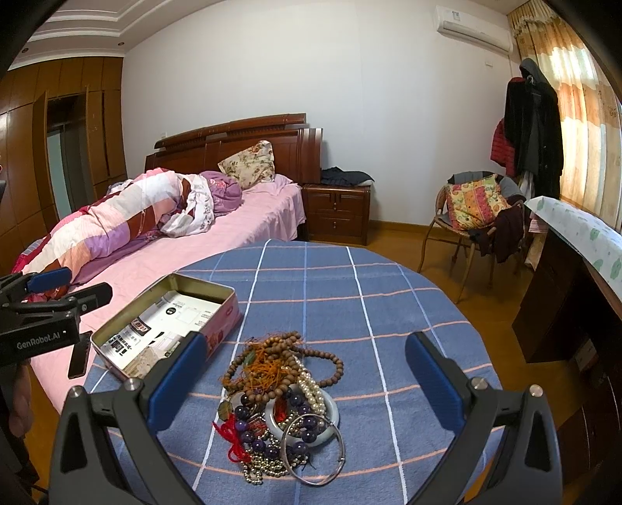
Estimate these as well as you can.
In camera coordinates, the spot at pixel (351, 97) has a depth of 5.4 ft.
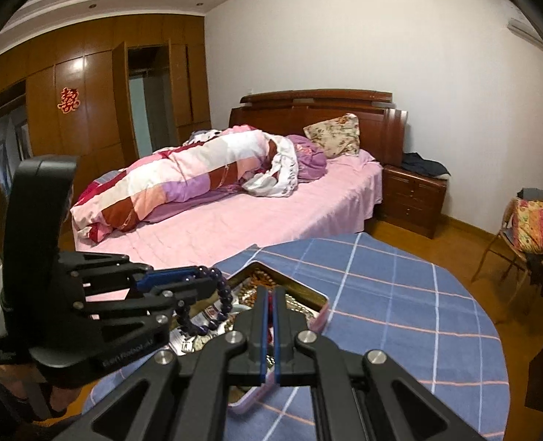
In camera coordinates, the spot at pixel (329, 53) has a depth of 5.6 ft.
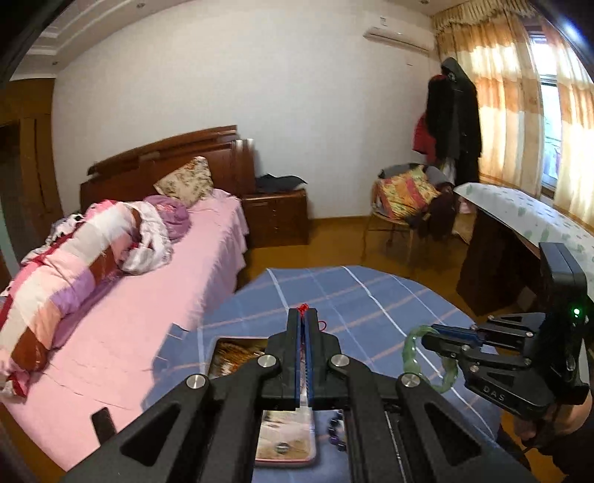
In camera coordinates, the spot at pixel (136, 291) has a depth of 2.4 ft.
